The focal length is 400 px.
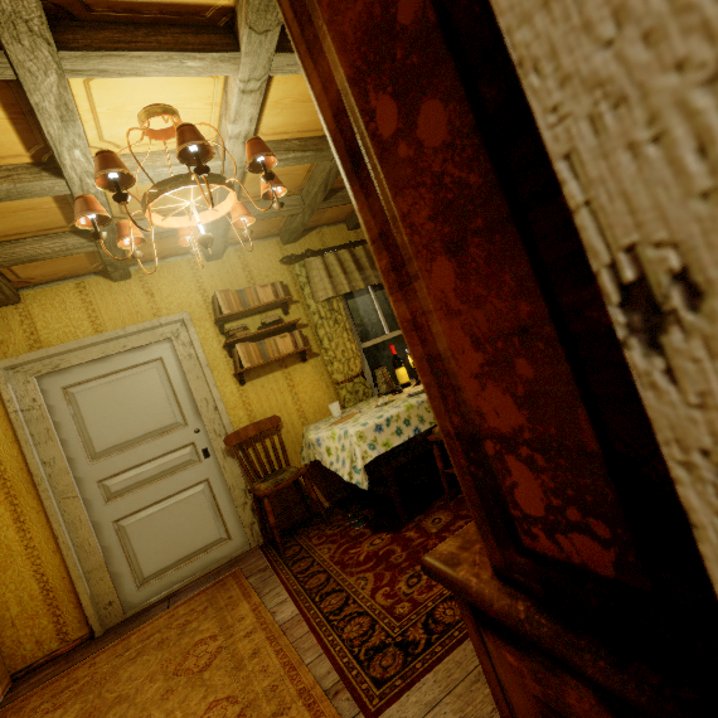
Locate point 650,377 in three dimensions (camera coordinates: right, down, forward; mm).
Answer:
(189, 12, 257)

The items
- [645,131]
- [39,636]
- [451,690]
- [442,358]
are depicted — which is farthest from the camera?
[39,636]

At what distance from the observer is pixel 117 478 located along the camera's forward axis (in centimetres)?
363

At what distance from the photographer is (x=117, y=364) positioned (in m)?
3.74

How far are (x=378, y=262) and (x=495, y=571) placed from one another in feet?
1.79

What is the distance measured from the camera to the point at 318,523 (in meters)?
3.88

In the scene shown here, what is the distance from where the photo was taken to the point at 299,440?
425 centimetres

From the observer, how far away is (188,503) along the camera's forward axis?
3814mm

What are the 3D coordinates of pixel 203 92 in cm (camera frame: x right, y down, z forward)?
(-80, -137, 206)

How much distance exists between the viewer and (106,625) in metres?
3.42

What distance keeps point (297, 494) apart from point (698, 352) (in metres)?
4.25

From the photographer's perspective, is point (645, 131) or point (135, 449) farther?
point (135, 449)

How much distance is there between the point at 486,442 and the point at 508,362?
5.7 inches

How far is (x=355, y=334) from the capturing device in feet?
15.3

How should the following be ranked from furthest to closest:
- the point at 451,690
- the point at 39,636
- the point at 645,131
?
the point at 39,636 > the point at 451,690 > the point at 645,131

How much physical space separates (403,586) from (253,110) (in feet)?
9.20

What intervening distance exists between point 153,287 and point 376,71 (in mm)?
3932

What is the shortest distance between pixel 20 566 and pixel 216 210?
10.5 feet

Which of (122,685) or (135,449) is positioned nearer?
(122,685)

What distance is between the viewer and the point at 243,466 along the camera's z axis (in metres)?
3.81

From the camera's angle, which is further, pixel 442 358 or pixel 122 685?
pixel 122 685

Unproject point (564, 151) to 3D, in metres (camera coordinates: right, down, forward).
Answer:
(0.13, -0.13, 0.25)

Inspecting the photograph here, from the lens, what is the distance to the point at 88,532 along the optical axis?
345 cm
